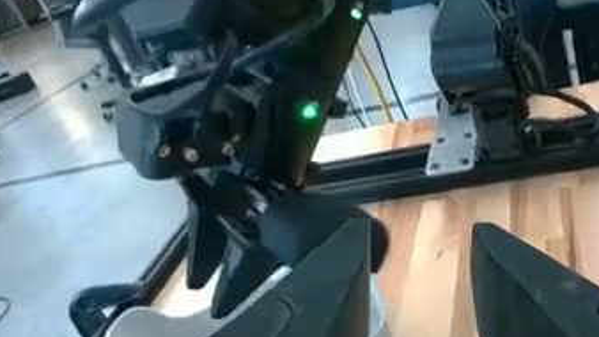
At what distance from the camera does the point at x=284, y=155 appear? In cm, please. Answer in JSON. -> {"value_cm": 31.4}
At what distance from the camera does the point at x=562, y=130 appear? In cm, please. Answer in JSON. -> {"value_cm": 55.8}
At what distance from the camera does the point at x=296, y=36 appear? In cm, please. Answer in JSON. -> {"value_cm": 28.1}
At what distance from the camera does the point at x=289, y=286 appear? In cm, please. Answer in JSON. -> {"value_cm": 7.9}
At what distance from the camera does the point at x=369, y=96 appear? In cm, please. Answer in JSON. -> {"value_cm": 121.1}
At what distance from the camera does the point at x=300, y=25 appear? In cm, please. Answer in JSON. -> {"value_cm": 27.9}
